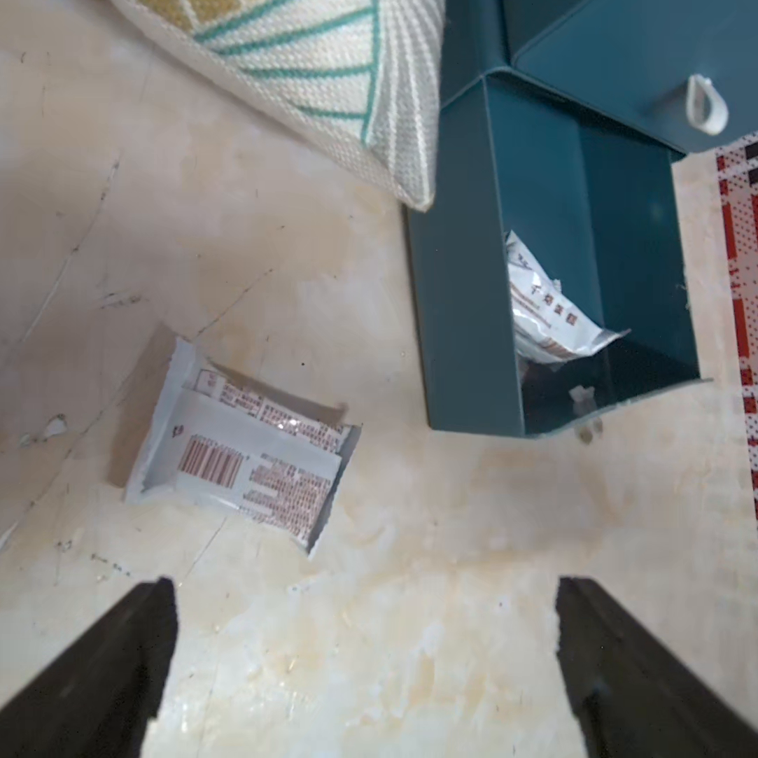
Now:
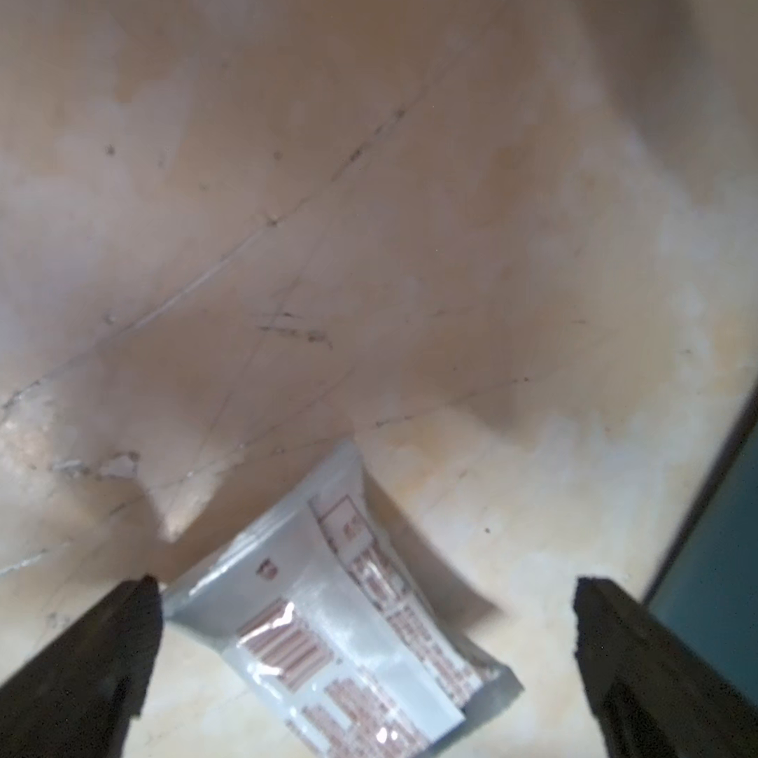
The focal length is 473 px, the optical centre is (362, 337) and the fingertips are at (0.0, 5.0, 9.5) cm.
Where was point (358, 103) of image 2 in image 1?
[90, 170]
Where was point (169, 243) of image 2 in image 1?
[21, 285]
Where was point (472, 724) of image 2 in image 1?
[346, 458]
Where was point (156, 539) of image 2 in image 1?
[103, 461]
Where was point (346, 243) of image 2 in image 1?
[123, 242]
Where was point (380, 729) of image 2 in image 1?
[296, 488]
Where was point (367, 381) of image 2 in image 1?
[180, 310]
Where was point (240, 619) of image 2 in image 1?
[176, 462]
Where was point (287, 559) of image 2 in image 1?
[185, 418]
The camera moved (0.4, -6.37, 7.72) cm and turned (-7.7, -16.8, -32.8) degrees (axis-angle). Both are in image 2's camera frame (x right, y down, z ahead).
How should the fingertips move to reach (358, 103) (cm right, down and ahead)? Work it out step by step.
Same point in image 1: (90, 170)
Lens distortion: small
With the camera's turn undone = (90, 170) rotated by (7.7, 16.8, 32.8) degrees = (376, 31)
Shift in y = 31 - 103 = -72 px
Pixels from centre = 31 - 337 = -306 px
Depth = (focal length * move down - pixels from centre * move ahead) / shift = (473 * (-6.37) - (-306) * 7.72) / (-72) = (-3013.01 - (-2362.32)) / (-72) = -650.69 / (-72) = 9.0 cm
Right of the camera ~ -0.1 cm
Down from the camera ~ -4.2 cm
Offset = (right, down, depth) - fingertips = (-0.1, -4.2, 9.0) - (0.0, 5.0, 9.5) = (-0.1, -9.2, -0.5) cm
If I closed now, would that point be between the fingertips? no
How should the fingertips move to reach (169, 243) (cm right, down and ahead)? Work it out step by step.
Same point in image 1: (21, 285)
Lens distortion: small
With the camera's turn undone = (21, 285) rotated by (7.7, 16.8, 32.8) degrees = (271, 107)
Shift in y = 107 - 243 = -136 px
Pixels from centre = 107 - 337 = -230 px
Depth = (focal length * move down - pixels from centre * move ahead) / shift = (473 * (-6.37) - (-230) * 7.72) / (-136) = (-3013.01 - (-1775.6)) / (-136) = -1237.41 / (-136) = 9.1 cm
Right of the camera = (x - centre x) * depth / focal length = (169 - 362) * 9.1 / 473 = -3.7 cm
Down from the camera = (y - centre y) * depth / focal length = (243 - 337) * 9.1 / 473 = -1.8 cm
Offset = (right, down, depth) - fingertips = (-3.7, -1.8, 9.1) - (0.0, 5.0, 9.5) = (-3.7, -6.8, -0.4) cm
If I closed now, would that point be between the fingertips? no
